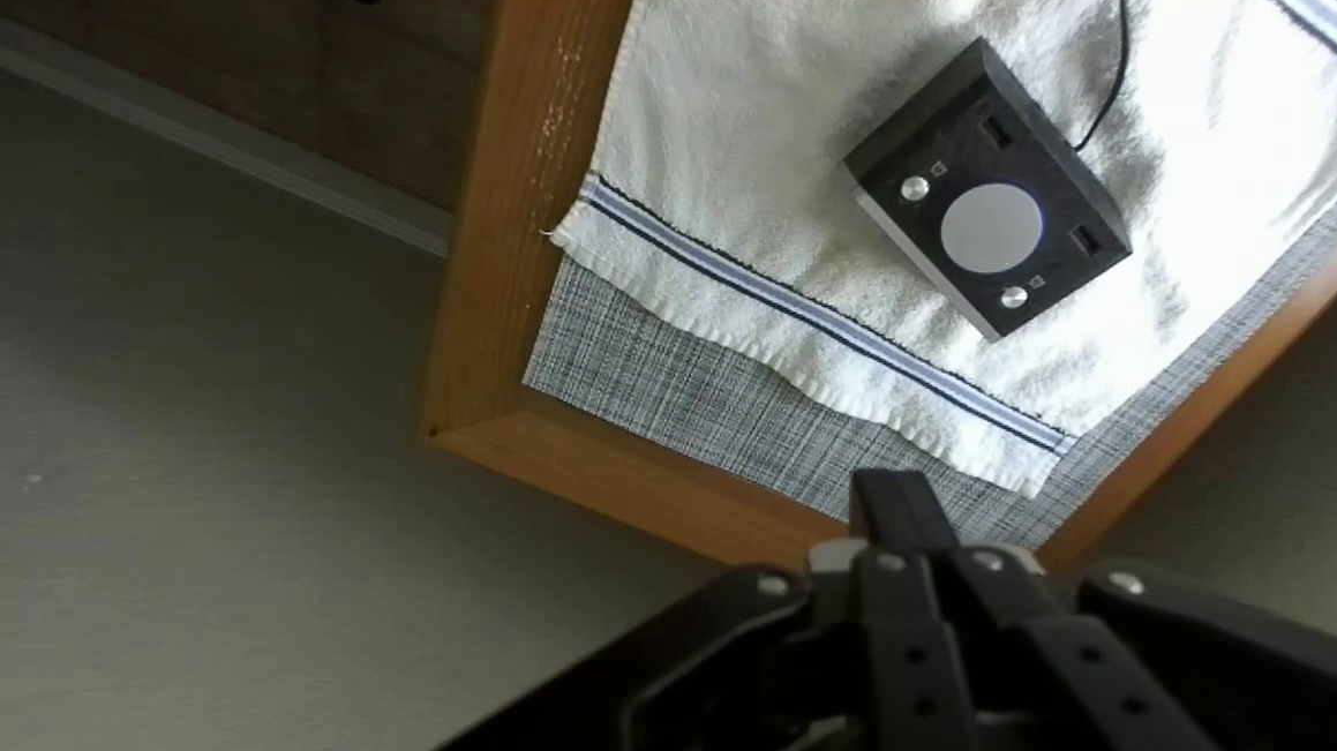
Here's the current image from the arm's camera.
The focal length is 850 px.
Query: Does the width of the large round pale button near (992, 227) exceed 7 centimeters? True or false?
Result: false
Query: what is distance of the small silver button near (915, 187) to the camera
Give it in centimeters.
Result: Roughly 33.8 centimeters.
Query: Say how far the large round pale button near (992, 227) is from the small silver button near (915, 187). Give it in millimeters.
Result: The distance is about 35 millimeters.
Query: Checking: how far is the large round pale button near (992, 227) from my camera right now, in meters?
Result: I'd estimate 0.340 meters.
